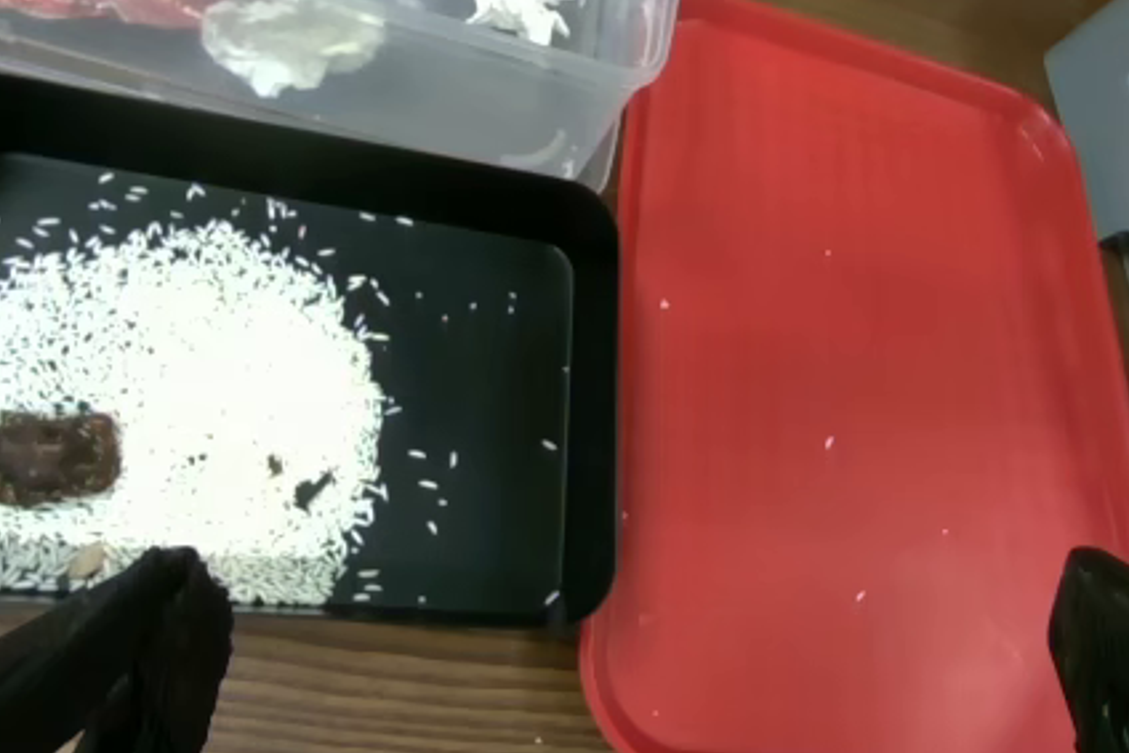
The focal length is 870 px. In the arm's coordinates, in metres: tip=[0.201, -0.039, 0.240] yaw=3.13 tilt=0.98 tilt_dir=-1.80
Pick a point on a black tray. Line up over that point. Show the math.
Black tray: pixel (3, 142)
Spot straight below the gripper: (407, 698)
Error right in the picture ≈ -0.185 m
Error up in the picture ≈ 0.194 m
Picture right, in the arm's axes = (cos(yaw), sin(yaw)) = (cos(3.13), sin(3.13)) = (-1.000, 0.012)
Picture up, in the arm's axes = (-sin(yaw), cos(yaw)) = (-0.012, -1.000)
Move = error right * picture right + error up * picture up = -0.185 * (-1.000, 0.012) + 0.194 * (-0.012, -1.000) = (0.183, -0.196) m
Target = tip + move = (0.201, -0.039) + (0.183, -0.196) = (0.384, -0.235) m
Distance to move = sqrt(0.183^2 + (-0.196)^2) = 0.268 m
Lined up already (within 0.02 m)? 0.268 >= 0.02, so no
